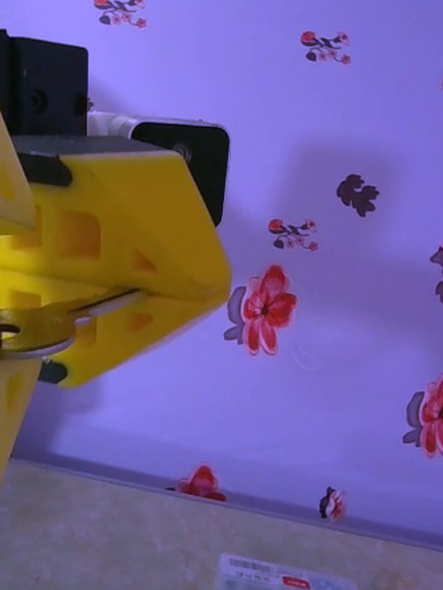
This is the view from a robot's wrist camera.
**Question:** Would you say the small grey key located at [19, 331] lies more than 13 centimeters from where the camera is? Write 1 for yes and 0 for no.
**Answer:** 0

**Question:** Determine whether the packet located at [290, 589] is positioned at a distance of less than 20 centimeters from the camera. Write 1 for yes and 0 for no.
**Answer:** 0

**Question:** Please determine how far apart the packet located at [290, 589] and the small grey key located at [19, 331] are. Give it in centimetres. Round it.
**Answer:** The straight-line distance between the packet located at [290, 589] and the small grey key located at [19, 331] is 44 centimeters.

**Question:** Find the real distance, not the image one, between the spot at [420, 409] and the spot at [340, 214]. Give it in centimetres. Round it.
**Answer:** Between the spot at [420, 409] and the spot at [340, 214], the distance is 28 centimeters.

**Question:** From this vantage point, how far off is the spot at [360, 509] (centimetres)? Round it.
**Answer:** The camera sees the spot at [360, 509] at a depth of 71 centimeters.

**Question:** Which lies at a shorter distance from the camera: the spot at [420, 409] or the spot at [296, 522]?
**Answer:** Comparing how far the spot at [420, 409] and the spot at [296, 522] are from the camera, the nearer is the spot at [296, 522].

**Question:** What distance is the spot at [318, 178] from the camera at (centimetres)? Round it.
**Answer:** In this image, the depth of the spot at [318, 178] is roughly 68 centimeters.

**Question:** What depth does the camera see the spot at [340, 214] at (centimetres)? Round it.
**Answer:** The distance between the lens and the spot at [340, 214] is 69 centimeters.

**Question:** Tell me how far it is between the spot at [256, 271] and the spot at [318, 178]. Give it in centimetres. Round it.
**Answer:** The distance separating the spot at [256, 271] and the spot at [318, 178] is roughly 14 centimeters.

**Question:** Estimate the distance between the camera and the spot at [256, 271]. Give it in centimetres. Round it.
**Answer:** The distance between the lens and the spot at [256, 271] is 69 centimeters.

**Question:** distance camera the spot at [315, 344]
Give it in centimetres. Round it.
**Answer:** The image puts the spot at [315, 344] at a depth of 70 centimeters.

